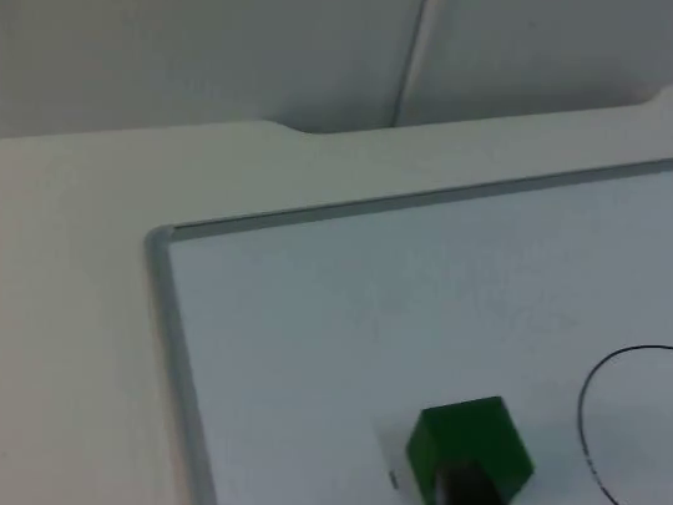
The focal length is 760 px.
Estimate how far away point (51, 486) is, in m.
0.44
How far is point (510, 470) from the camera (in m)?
0.41
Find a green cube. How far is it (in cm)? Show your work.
Pixel: (470, 452)
Edge pixels: (410, 466), (524, 445)
Size in the image = √((524 - 410)² + (466 - 445)²) = 116 px
Actual size ≈ 7.0 cm
Depth = focal length · actual size / size in the image = 760 · 7.0 / 116 = 45.9 cm
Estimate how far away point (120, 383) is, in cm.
49.2
